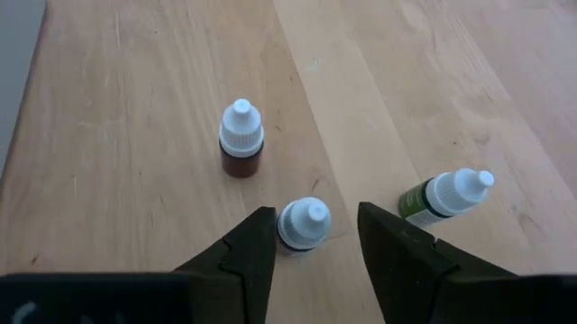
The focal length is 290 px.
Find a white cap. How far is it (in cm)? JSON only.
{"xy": [241, 133], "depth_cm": 10.4}
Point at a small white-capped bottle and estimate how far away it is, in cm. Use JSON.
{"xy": [452, 193], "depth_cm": 11.3}
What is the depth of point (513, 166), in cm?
16.7
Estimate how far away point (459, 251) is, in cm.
6.7
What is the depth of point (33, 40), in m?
0.149
